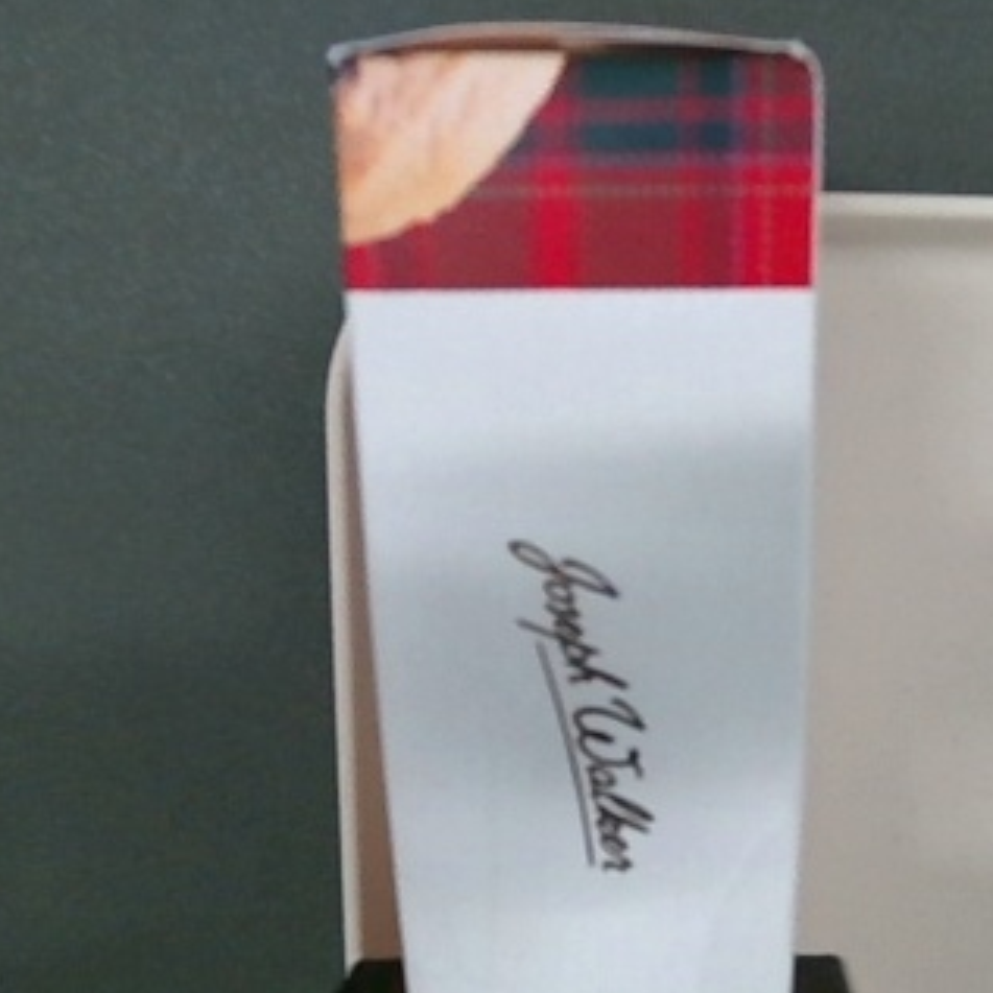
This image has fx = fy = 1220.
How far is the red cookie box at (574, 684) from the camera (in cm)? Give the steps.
Physical size ≈ 4.6 cm
Edges: (374, 684), (803, 684)
Apparent size = 803 - 374 = 429 px
Distance from the camera = focal length * physical size / apparent size = 1220 * 4.6 / 429 = 13.1 cm
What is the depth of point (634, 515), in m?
0.125
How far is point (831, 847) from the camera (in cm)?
22.3
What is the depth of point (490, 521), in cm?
12.5
